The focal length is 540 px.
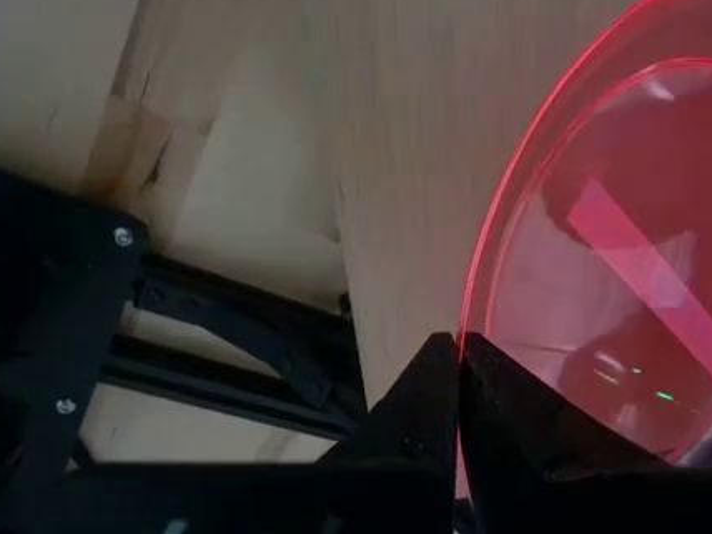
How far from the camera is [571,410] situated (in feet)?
0.225

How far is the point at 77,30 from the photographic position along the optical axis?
0.818 feet

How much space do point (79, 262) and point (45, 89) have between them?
8.1 centimetres

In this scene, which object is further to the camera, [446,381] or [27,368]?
[27,368]

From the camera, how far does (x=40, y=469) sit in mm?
330

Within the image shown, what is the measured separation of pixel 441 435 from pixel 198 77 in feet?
0.799

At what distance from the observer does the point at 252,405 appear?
1.130 ft

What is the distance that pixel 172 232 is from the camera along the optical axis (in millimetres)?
299

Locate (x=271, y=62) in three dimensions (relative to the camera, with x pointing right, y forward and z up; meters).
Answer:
(-0.040, 0.264, 0.099)

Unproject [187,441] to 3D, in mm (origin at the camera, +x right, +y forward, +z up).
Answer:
(-109, 363, -114)

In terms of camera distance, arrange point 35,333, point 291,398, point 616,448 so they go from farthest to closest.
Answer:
point 291,398 → point 35,333 → point 616,448

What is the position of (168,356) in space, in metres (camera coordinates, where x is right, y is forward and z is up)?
(-0.108, 0.327, -0.053)

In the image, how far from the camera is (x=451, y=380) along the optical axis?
0.265 ft

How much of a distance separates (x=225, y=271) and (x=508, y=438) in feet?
0.869

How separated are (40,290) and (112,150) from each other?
0.077 m

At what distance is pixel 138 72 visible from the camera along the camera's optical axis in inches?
10.24

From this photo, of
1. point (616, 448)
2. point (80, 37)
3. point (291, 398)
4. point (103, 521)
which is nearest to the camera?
point (103, 521)

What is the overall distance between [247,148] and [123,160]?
0.060 m

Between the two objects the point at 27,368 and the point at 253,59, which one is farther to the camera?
the point at 27,368

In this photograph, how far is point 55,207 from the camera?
0.264 m

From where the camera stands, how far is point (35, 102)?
10.28 inches

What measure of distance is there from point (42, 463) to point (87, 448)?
0.030 m

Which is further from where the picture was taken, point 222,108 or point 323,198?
point 323,198
